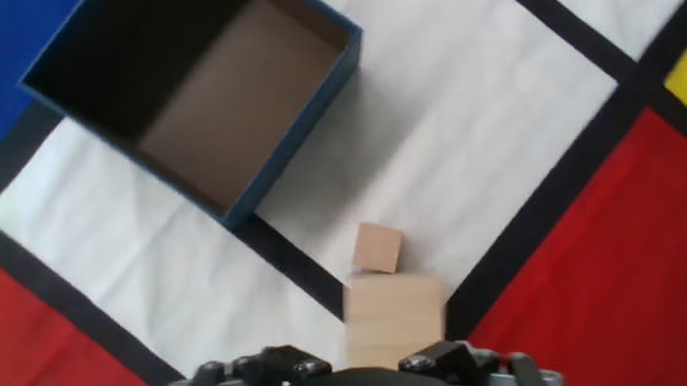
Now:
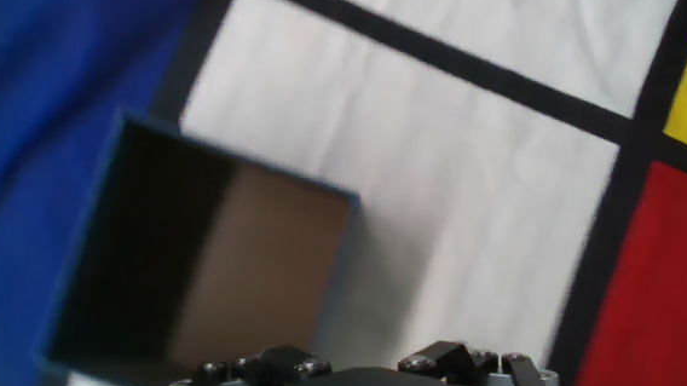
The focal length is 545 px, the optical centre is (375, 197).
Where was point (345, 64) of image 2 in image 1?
out of view
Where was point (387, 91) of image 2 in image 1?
out of view
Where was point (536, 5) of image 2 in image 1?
out of view
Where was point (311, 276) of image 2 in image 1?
[240, 38]
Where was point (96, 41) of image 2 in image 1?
out of view
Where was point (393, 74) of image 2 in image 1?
out of view
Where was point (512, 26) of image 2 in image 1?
out of view
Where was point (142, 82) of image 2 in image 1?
out of view
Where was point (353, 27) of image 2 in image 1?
out of view
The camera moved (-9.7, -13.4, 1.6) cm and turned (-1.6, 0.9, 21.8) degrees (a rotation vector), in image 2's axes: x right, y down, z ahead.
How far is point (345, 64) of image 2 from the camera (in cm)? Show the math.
In image 1: out of view, so can't triangulate
Estimated depth ≈ 38.4 cm
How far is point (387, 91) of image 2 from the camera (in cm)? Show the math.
In image 1: out of view, so can't triangulate
Estimated depth ≈ 38.5 cm
